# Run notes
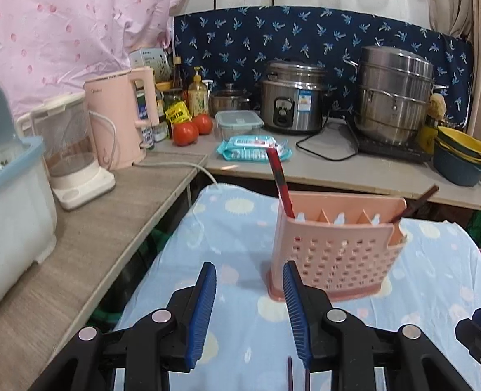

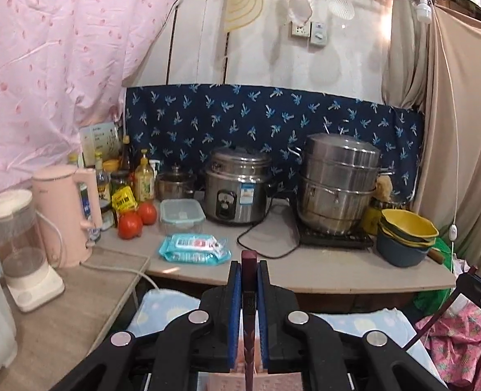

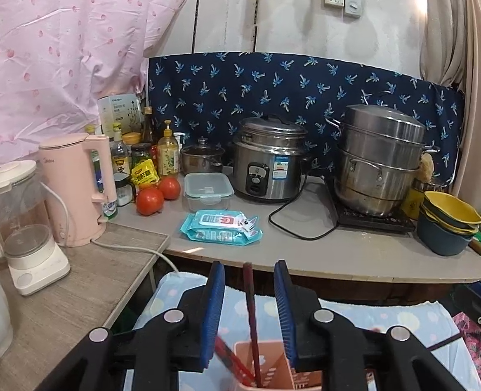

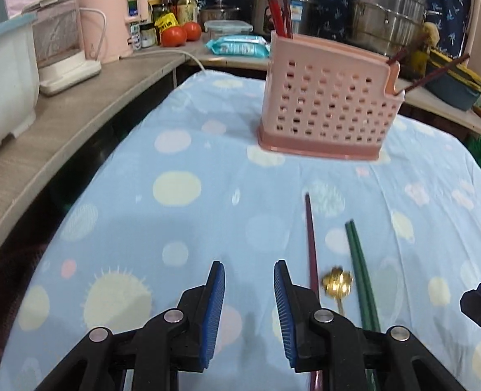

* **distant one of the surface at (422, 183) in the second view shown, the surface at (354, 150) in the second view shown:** the surface at (422, 183) in the second view shown
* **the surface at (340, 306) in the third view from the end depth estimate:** 78.2 cm
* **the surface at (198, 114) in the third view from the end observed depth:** 108.7 cm
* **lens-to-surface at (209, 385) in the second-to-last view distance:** 29.9 cm
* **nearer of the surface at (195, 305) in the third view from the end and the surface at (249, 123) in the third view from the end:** the surface at (195, 305) in the third view from the end
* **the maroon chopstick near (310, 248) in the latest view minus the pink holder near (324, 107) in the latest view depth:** -5.4 cm
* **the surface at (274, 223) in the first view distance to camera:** 48.6 cm
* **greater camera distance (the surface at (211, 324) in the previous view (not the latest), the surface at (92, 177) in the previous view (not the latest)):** the surface at (92, 177) in the previous view (not the latest)
